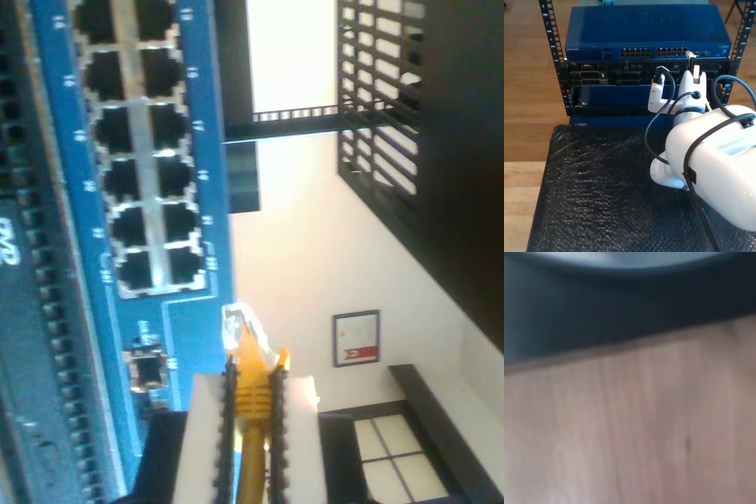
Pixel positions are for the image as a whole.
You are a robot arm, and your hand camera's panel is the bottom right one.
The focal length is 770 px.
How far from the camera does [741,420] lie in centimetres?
17.0

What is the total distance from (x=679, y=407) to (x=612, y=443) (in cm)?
1.7

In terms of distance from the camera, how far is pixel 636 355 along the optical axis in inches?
6.76

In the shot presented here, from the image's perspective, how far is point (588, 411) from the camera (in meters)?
0.172

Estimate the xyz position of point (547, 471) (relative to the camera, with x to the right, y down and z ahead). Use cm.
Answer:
(-1.8, 2.1, 17.2)

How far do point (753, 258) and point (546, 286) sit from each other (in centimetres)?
4.3

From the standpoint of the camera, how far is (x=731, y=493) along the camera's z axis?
169 millimetres

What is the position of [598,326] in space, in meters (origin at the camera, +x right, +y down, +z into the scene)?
(-0.007, -0.011, 0.169)

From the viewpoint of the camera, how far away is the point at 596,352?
0.566 feet

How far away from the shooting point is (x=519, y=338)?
170 millimetres

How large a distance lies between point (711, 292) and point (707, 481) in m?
0.043

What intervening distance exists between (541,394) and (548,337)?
1.3 cm

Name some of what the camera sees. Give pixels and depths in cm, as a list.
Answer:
- black base plate (680,271): 15.6 cm

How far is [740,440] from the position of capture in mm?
169

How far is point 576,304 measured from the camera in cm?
16.9
